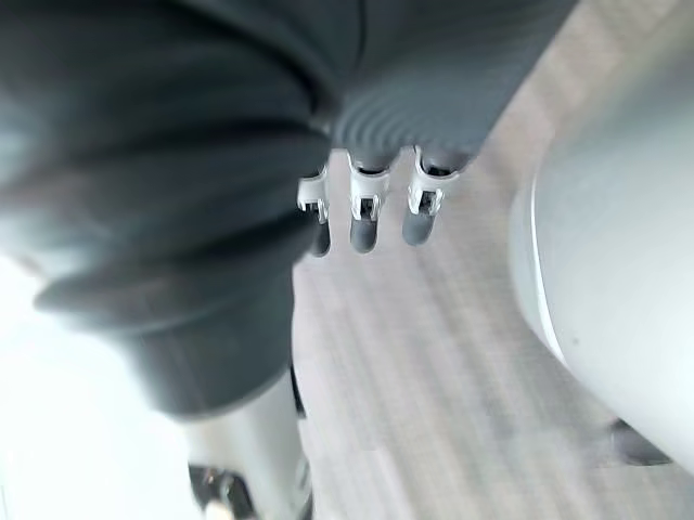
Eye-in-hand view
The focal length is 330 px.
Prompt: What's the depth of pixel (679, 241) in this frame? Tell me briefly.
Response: About 11.7cm from the camera.

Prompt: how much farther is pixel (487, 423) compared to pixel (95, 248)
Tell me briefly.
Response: Approximately 52.2cm.

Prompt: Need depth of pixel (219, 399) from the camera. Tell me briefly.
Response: Pixel (219, 399) sits about 6.0cm away.

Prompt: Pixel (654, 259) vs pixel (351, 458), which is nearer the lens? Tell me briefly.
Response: Pretty sure it's pixel (654, 259).

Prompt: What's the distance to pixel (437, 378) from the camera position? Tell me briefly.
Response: Roughly 61.5cm from the viewpoint.

